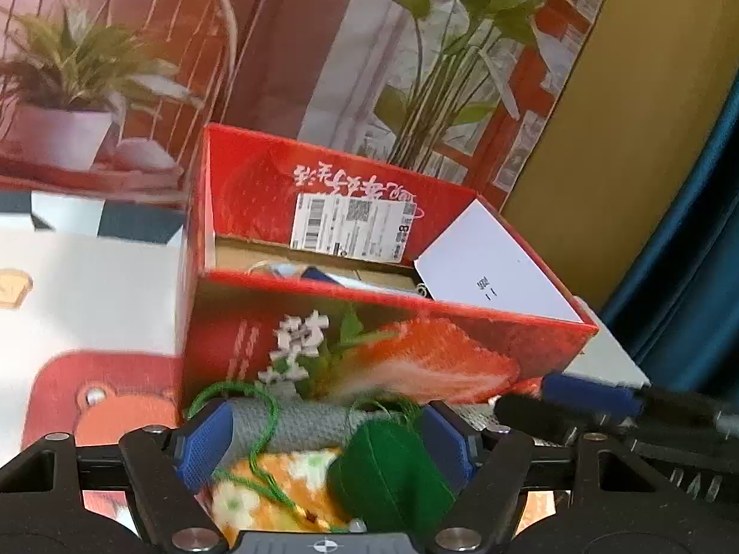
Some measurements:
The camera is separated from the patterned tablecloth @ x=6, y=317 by 9 in.
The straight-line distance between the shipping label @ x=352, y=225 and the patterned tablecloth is 12 in.
